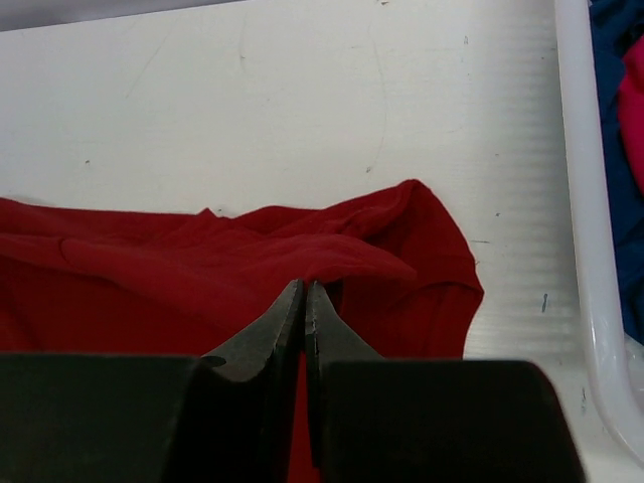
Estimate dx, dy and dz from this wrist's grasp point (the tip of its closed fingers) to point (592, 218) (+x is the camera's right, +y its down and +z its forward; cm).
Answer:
(11.5, -2.8, 0.8)

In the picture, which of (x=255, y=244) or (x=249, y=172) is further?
(x=249, y=172)

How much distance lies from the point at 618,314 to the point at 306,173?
0.222m

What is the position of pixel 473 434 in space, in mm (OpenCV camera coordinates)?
(12, 15, 31)

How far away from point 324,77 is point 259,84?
59 millimetres

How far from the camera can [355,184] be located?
298 mm

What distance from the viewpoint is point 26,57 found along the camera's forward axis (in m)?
0.427

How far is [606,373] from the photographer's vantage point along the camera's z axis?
14.2 cm

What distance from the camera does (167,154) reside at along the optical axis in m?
0.347

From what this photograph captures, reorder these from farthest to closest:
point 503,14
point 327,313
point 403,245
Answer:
point 503,14 → point 403,245 → point 327,313

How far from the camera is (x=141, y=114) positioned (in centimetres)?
36.7

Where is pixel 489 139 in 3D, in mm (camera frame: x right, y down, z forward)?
(121, -78, 284)

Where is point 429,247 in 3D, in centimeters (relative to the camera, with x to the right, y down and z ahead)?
(7.1, 0.0, 26.4)

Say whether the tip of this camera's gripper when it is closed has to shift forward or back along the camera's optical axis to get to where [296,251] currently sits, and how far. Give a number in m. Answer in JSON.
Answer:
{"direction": "forward", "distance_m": 0.114}

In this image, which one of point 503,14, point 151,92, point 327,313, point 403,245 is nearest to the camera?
point 327,313

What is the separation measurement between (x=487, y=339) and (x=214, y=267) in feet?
0.624

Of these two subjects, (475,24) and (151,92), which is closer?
(475,24)

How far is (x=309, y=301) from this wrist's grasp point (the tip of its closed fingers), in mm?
26

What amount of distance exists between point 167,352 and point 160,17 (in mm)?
333

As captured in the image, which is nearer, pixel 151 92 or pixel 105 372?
pixel 105 372

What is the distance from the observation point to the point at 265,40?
0.357 m

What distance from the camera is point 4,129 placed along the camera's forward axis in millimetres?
406

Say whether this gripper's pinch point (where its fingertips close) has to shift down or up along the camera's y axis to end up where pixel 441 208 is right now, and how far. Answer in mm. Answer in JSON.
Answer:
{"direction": "up", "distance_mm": 43}

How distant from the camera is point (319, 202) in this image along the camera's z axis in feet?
0.988

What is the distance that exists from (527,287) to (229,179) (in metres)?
0.236

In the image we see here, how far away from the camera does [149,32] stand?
1.294 ft

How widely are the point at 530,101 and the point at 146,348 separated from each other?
337mm
